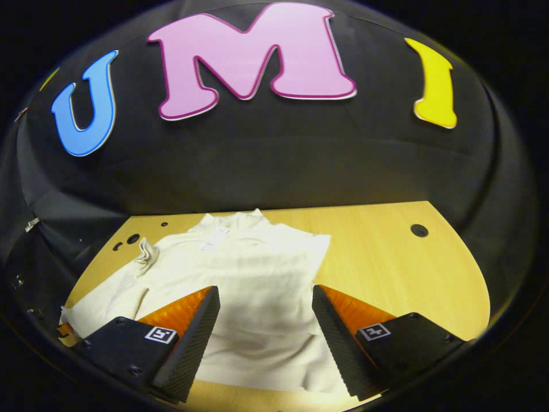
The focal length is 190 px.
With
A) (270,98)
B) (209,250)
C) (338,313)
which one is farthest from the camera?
(209,250)

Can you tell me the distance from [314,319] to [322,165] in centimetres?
34.9

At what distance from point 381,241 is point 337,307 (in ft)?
1.134

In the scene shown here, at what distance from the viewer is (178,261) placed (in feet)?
1.217

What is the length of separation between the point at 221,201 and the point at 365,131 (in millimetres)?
407

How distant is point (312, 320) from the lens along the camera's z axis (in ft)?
0.751

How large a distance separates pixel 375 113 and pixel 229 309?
1.672 feet

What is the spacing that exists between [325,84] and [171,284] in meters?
0.544

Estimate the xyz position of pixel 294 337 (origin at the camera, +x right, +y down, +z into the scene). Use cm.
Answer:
(3.4, 22.0, 20.7)

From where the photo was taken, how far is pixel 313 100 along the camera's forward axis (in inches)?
11.23

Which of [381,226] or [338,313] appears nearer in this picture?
[338,313]

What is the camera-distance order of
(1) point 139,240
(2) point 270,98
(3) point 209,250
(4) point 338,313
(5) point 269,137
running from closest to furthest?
(4) point 338,313
(2) point 270,98
(5) point 269,137
(3) point 209,250
(1) point 139,240

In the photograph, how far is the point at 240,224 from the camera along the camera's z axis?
1.551 feet

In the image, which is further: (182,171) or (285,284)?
(182,171)

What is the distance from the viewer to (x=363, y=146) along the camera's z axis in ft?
1.173

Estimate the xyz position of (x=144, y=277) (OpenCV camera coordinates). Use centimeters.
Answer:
(-30.1, 18.9, 32.1)

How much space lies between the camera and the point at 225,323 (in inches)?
9.26

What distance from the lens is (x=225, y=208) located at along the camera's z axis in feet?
1.643

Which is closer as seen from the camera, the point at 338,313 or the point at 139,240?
the point at 338,313

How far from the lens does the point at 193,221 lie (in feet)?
1.680

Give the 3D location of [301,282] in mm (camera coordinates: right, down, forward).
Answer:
(47, 146, 286)

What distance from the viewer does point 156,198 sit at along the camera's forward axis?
454 mm

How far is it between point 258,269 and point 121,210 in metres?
0.559
